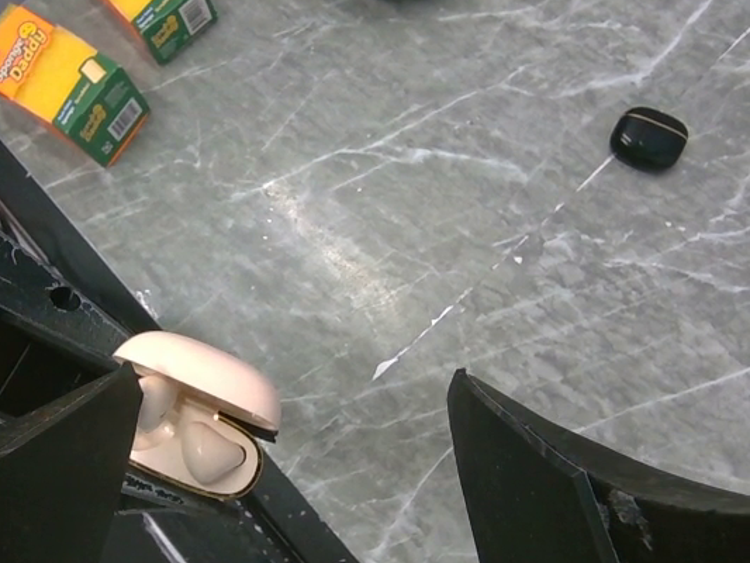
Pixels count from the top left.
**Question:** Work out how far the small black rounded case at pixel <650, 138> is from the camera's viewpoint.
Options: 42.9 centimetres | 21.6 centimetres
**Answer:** 42.9 centimetres

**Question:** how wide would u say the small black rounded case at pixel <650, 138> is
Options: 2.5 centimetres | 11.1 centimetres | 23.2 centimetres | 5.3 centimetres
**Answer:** 5.3 centimetres

